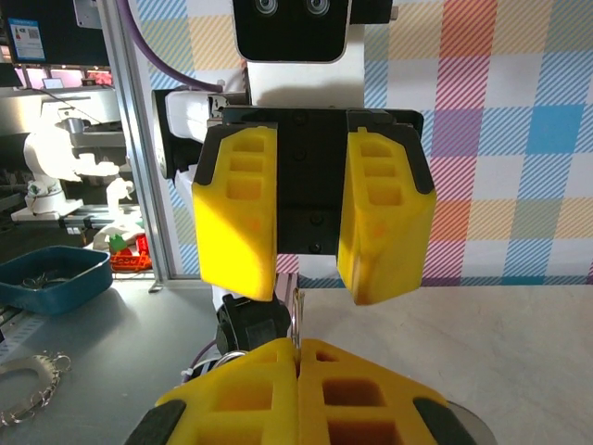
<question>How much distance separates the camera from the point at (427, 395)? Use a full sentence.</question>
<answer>The depth of the point at (427, 395) is 6.4 centimeters.</answer>
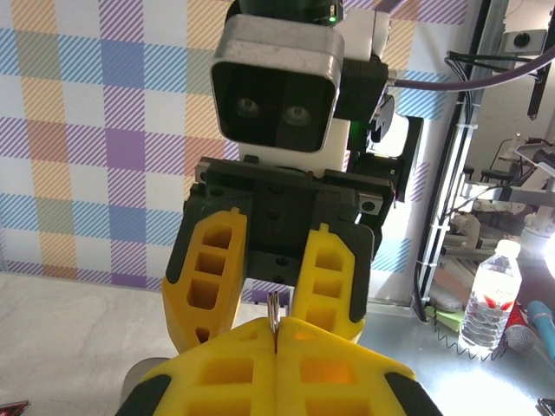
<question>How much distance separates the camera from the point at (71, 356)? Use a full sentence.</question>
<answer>The depth of the point at (71, 356) is 55.3 centimeters.</answer>
